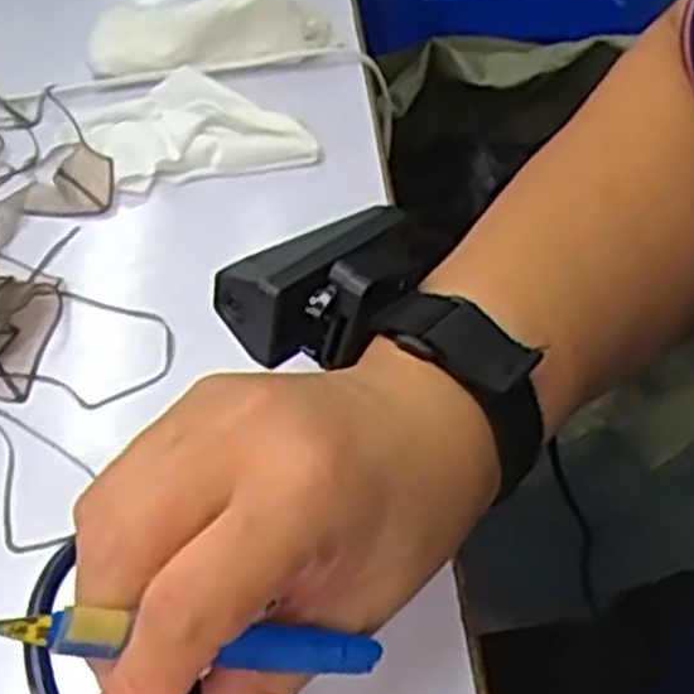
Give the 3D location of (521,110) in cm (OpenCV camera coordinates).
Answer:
(15.6, -21.2, 91.2)

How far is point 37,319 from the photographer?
1.420 ft

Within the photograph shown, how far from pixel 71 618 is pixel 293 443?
0.066 metres

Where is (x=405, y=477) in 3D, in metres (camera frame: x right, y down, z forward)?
(0.015, 0.033, 0.259)

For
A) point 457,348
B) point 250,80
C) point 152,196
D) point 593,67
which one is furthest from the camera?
point 593,67

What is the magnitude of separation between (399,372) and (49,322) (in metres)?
0.198

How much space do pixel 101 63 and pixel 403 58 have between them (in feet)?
1.528

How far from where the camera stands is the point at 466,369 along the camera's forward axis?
30.1 cm

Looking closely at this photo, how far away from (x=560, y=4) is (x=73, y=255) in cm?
99.1

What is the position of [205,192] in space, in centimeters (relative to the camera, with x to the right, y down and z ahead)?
(-7.1, -7.7, 50.0)

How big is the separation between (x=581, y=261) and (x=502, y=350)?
2.21 inches

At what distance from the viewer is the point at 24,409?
40.9 centimetres

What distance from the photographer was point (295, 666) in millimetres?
258

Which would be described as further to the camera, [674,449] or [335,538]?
[674,449]

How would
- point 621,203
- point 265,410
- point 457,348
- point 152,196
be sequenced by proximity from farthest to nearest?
point 152,196 > point 621,203 > point 457,348 > point 265,410

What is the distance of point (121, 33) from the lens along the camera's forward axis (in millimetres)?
546

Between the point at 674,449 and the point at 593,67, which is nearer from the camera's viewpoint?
the point at 674,449

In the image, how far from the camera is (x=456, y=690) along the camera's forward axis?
1.074ft

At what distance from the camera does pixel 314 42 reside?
0.562 m

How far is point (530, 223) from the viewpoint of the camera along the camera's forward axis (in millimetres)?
347

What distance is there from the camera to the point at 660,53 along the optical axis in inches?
15.24

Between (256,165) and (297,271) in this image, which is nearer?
(297,271)

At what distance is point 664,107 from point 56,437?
26.5 cm
